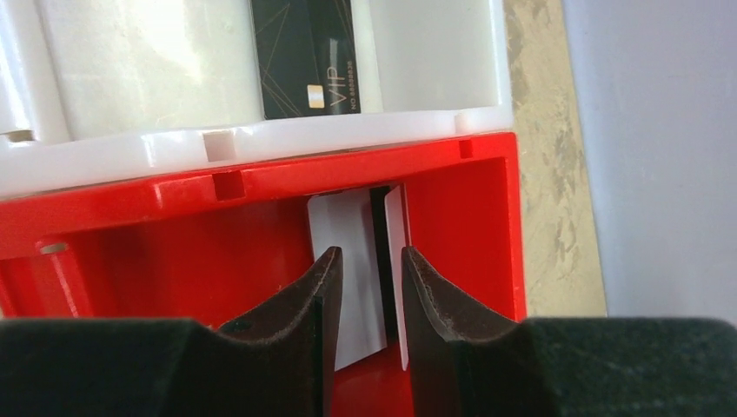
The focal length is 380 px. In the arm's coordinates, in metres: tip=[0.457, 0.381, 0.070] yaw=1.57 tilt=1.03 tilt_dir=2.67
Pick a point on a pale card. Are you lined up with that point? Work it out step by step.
Pale card: pixel (348, 234)
Where the gripper would land if it went straight down: (311, 243)
Error right in the image ≈ 0.012 m
Error up in the image ≈ 0.005 m
Image right, in the arm's axes = (cos(yaw), sin(yaw)) = (cos(1.57), sin(1.57)) = (0.001, 1.000)
Image up, in the arm's axes = (-sin(yaw), cos(yaw)) = (-1.000, 0.001)
Move = error right × image right + error up × image up = 0.012 × (0.001, 1.000) + 0.005 × (-1.000, 0.001) = (-0.005, 0.012) m
New position = tip + move = (0.457, 0.381) + (-0.005, 0.012) = (0.452, 0.393) m
Distance to move = √((-0.005)² + 0.012²) = 0.013 m
Lined up (within 0.02 m)? 0.013 < 0.02, so yes
